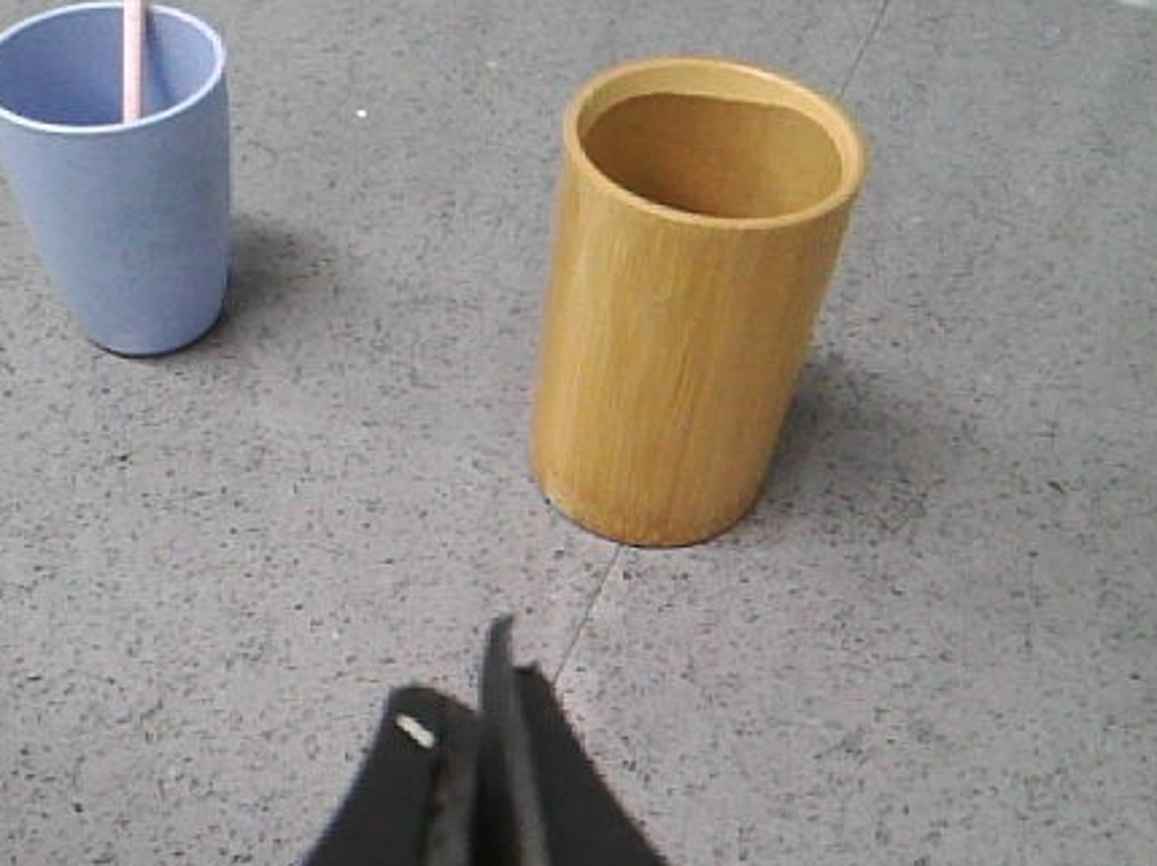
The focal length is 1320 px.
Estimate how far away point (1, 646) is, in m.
0.397
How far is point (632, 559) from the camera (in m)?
0.424
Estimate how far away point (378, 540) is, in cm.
42.7
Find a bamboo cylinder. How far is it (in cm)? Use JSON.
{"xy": [710, 179], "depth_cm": 40.9}
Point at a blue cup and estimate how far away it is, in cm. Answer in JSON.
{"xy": [122, 200], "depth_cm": 42.0}
